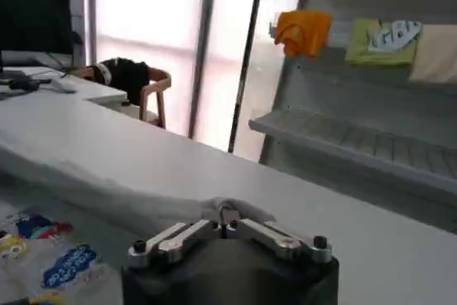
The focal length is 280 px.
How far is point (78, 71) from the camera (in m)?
1.73
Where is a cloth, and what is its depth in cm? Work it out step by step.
Location: (304, 26)
Endpoints: (276, 33), (328, 33)
Size in the image = 328 − 276 = 52 px
Physical size ≈ 18.0 cm
Depth = focal length × physical size ÷ size in the image = 280 × 18.0 ÷ 52 = 96.9 cm
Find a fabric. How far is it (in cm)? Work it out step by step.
Location: (382, 45)
Endpoints: (382, 65), (384, 21)
Size in the image = √((384 − 382)² + (65 − 21)²) = 44 px
Physical size ≈ 13.4 cm
Depth = focal length × physical size ÷ size in the image = 280 × 13.4 ÷ 44 = 85.3 cm
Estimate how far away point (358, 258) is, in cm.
35.9
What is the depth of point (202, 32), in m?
1.85
